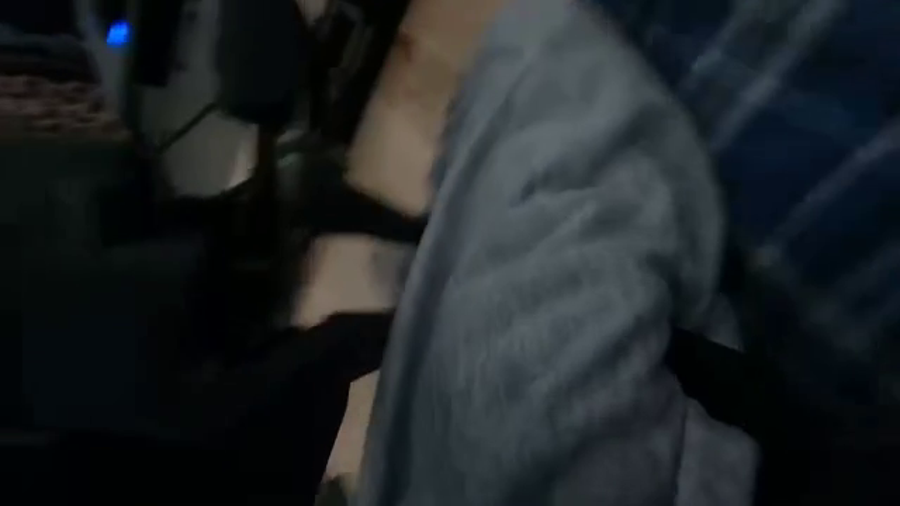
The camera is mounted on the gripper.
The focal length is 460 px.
1. Say the plaid at (779, 68) is blown leftward. Does it drift toward the edge or the middle of the image?
the middle
2. If this image were projected onto a see-through screen, is the plaid at (779, 68) on the left or right for viewers on the projector's side?
right
